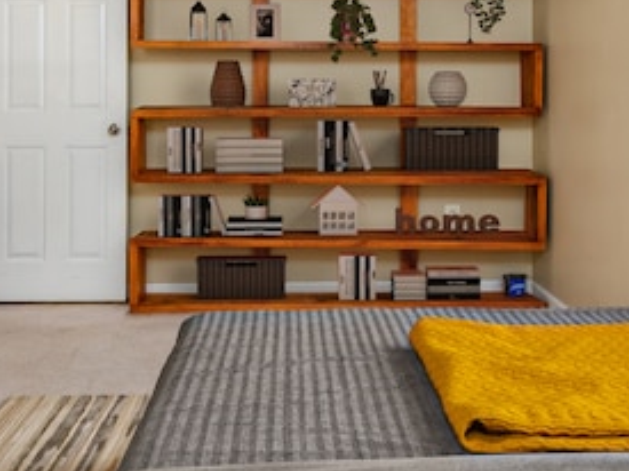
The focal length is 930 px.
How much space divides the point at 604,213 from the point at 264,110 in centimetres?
184

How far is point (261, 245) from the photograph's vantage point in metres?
4.84

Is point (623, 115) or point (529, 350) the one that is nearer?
point (529, 350)

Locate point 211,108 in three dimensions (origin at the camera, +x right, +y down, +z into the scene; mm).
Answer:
(-538, -670, 4857)

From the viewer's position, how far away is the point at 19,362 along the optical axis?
4.00 m

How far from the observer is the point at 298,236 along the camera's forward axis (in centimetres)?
490

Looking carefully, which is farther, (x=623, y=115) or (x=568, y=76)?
(x=568, y=76)

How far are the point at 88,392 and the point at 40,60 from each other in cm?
217

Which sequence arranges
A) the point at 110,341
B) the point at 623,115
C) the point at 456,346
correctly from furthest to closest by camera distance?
the point at 110,341 > the point at 623,115 > the point at 456,346

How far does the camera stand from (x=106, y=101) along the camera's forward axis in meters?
5.01

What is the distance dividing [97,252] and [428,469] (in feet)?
12.9

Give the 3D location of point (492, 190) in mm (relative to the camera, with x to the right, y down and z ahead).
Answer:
(1006, -254, 5184)

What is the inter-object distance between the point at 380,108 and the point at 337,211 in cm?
60

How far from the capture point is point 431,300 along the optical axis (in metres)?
4.95

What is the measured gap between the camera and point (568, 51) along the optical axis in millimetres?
4388

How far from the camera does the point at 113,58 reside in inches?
196

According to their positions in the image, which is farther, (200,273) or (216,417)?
(200,273)

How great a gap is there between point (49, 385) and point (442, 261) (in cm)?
241

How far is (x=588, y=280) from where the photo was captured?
166 inches

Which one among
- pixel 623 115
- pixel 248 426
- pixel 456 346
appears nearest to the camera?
pixel 248 426

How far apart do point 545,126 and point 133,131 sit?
7.17 ft

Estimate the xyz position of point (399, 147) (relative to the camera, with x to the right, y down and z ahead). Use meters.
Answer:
(0.48, -0.50, 5.16)

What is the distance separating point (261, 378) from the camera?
1987 mm
